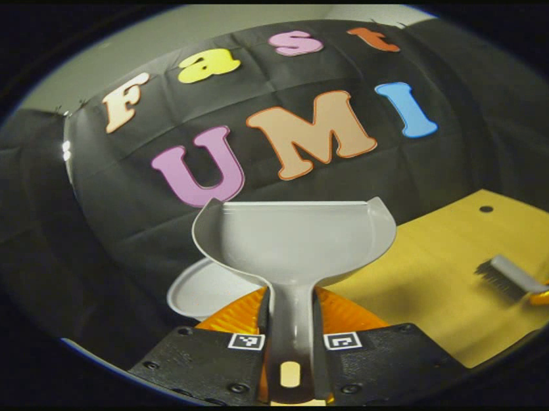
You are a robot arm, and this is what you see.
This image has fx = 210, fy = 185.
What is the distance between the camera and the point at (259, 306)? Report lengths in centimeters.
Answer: 10.2cm
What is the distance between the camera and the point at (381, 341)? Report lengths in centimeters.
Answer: 5.8cm
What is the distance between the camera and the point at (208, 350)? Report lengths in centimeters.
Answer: 5.8cm
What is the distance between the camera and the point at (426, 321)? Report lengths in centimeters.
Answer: 25.3cm
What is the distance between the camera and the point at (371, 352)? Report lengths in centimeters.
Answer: 5.1cm
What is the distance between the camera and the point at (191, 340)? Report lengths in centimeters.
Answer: 6.3cm
